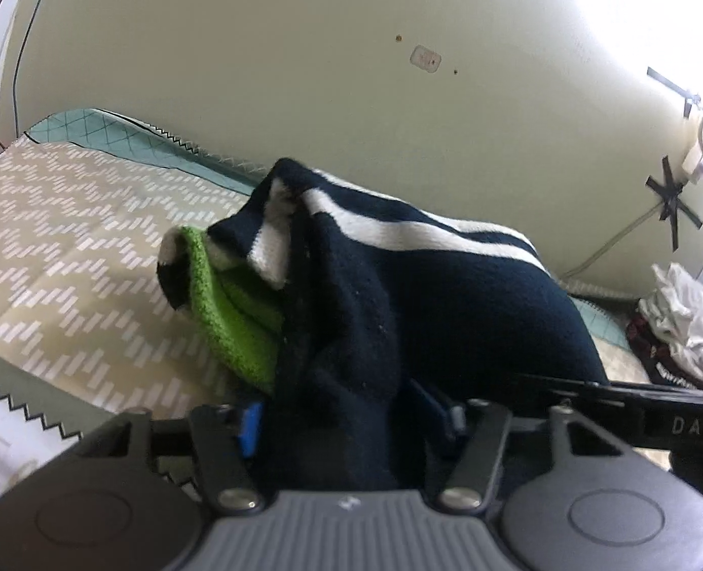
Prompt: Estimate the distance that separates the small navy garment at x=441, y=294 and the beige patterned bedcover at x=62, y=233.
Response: It's about 23.0cm.

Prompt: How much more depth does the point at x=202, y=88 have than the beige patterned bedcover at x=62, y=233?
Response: The point at x=202, y=88 is 17.3cm farther back.

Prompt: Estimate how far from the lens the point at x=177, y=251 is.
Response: Close to 14.7cm.

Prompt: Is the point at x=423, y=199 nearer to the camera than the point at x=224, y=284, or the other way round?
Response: The point at x=224, y=284, it seems.

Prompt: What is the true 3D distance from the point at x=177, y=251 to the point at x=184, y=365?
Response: approx 5.2cm

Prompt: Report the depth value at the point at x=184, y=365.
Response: The depth is 15.9cm.

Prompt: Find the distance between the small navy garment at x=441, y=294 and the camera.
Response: I'd estimate 13.7cm.

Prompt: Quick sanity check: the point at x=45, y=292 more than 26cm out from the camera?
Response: No.

